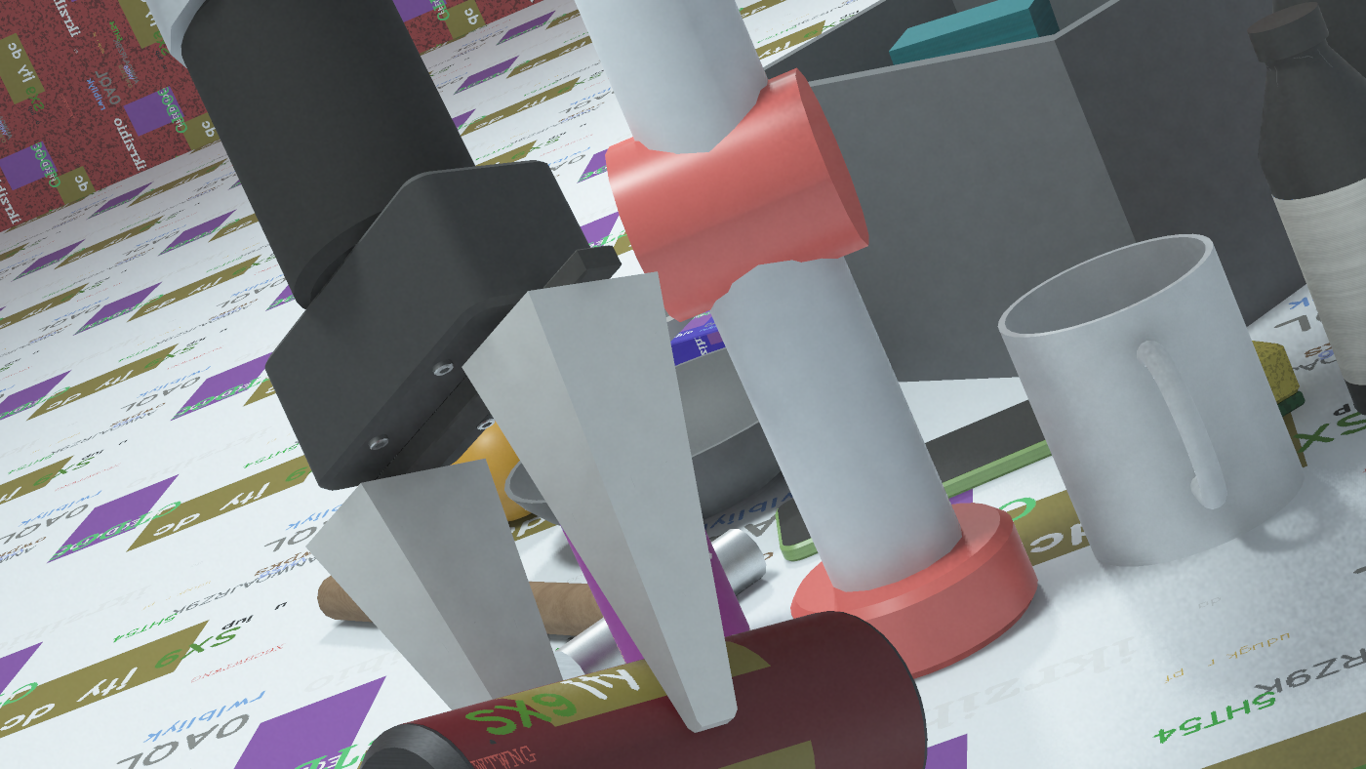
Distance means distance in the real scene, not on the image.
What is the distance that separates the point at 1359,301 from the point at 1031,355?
144 millimetres

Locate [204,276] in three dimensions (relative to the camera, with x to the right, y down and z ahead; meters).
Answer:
(-0.497, -0.112, 2.954)

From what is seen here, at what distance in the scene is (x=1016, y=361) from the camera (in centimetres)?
113.9

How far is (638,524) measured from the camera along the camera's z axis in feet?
2.05

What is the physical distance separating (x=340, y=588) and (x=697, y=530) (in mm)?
909

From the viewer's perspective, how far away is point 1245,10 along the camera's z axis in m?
1.37

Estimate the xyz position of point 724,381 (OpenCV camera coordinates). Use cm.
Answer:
(2.3, -0.2, 154.8)

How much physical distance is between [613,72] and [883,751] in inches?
19.56

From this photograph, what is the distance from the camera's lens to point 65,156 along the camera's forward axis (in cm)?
420.8

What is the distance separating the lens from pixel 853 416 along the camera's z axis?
3.666ft

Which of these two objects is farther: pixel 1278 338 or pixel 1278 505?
pixel 1278 338

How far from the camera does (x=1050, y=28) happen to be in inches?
60.43

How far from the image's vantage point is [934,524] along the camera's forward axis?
44.73 inches

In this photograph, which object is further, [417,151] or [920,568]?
[920,568]

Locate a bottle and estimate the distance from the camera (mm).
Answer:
(1318, 172), 1143 mm

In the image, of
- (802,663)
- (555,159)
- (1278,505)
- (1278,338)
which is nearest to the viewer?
(802,663)

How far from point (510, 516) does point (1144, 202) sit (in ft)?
1.40

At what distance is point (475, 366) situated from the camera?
640 mm
